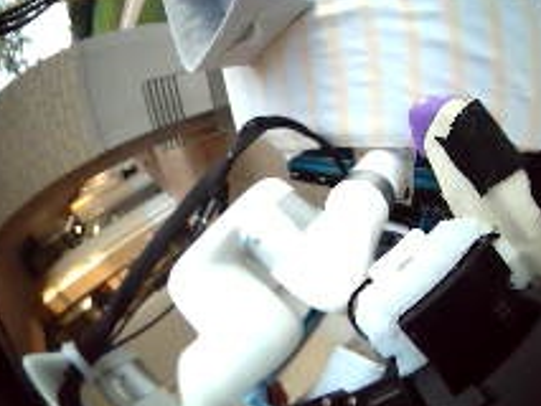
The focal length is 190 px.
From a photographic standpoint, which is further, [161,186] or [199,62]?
[161,186]

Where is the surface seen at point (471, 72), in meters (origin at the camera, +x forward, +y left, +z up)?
(0.126, -0.260, 0.162)

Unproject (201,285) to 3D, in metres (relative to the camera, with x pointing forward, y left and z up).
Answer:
(0.173, 0.064, -0.076)

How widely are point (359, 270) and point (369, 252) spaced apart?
24 mm

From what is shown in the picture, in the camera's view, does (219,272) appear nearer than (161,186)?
Yes

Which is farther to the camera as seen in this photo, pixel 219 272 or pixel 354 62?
pixel 354 62

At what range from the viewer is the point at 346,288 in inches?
6.77

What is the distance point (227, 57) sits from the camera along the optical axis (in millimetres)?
302

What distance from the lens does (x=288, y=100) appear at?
373mm

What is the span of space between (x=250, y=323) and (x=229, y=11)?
35.7 cm

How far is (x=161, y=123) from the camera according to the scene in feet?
4.058

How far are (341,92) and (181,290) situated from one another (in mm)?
360

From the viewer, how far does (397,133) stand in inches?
10.12

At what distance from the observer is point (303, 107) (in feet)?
1.176

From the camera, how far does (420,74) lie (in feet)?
0.592

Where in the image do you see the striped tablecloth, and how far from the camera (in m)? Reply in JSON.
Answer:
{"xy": [410, 19], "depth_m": 0.140}

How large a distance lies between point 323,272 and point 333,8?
1.254 feet

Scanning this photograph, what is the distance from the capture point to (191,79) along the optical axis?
1.289 metres
